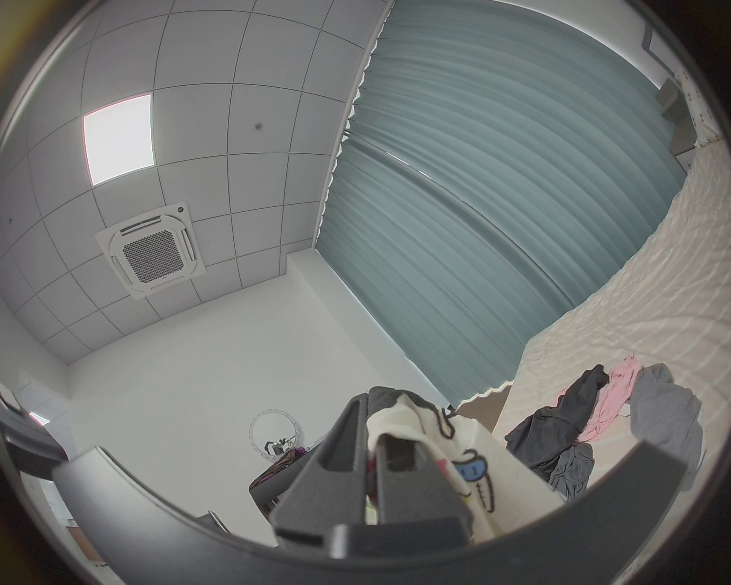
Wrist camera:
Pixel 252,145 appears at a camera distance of 1.33 metres.
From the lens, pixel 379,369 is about 2.08 metres away.
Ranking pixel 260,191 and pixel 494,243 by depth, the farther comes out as pixel 260,191.
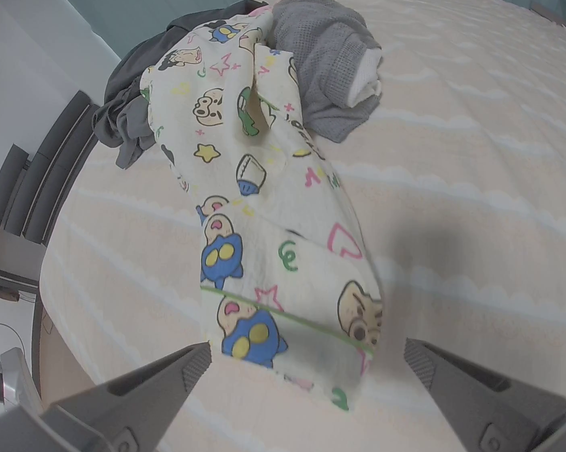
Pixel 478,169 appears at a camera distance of 0.13 metres.
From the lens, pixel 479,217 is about 0.12 metres away.
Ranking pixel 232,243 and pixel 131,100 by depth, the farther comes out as pixel 131,100.
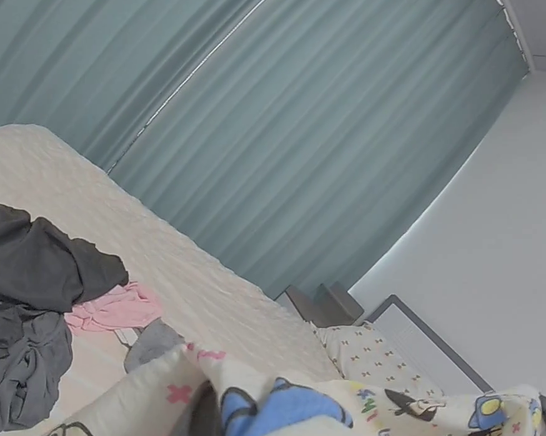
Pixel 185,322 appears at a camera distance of 0.79 metres.
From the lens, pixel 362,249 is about 2.13 metres away.
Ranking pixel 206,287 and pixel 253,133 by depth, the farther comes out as pixel 253,133.
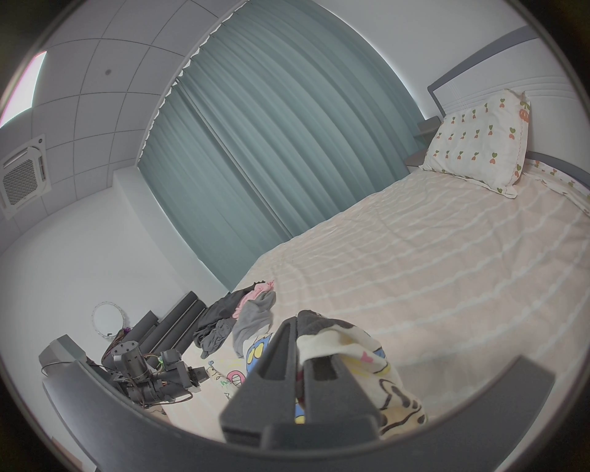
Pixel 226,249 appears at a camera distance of 2.16 metres.
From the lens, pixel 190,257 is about 2.28 metres away.
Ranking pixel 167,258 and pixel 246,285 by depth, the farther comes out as pixel 167,258.
